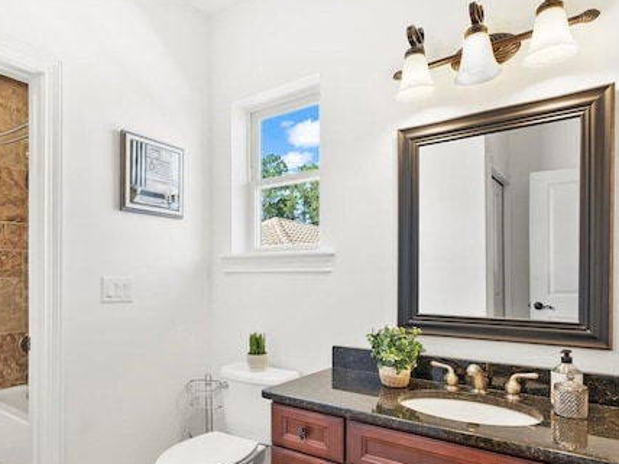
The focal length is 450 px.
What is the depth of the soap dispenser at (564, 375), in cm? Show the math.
Endpoints: (569, 349), (552, 403)
Real span ≈ 18.0 cm
Apparent span = √((569 − 552)² + (403 − 349)²) = 57 px
Distance from the camera = focal length × real span / apparent span = 450 × 18.0 / 57 = 142.1 cm
